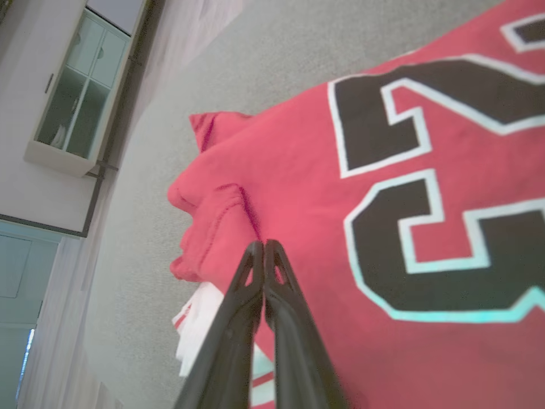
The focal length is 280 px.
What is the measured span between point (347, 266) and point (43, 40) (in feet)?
8.984

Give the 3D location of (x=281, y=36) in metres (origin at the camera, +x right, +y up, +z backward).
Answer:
(0.007, 0.129, -0.224)

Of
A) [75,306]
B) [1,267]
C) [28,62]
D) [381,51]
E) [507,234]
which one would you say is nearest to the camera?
[507,234]

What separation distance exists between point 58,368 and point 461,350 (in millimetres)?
2231

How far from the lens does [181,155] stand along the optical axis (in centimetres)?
29.2

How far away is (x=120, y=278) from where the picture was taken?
1.122ft

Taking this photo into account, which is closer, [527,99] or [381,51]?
[527,99]

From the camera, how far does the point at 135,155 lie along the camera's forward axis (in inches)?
17.07

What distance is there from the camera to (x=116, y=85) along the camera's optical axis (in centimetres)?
196.1

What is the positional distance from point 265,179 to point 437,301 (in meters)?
0.083

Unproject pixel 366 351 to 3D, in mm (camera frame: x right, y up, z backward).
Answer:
(30, -47, -87)

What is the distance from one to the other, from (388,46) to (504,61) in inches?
3.09

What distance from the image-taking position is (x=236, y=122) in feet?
0.570

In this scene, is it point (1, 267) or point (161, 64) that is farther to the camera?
point (1, 267)

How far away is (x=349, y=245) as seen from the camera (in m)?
0.091

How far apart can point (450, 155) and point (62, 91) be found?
2.295 metres

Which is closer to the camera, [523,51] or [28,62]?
[523,51]

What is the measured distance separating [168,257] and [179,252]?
0.062 feet

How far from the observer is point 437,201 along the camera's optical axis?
77 millimetres

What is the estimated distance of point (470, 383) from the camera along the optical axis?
6.8cm

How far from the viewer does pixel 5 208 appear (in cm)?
166.0

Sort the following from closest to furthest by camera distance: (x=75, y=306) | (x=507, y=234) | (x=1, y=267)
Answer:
(x=507, y=234) < (x=75, y=306) < (x=1, y=267)

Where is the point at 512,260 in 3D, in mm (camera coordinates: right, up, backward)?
(56, -13, -65)
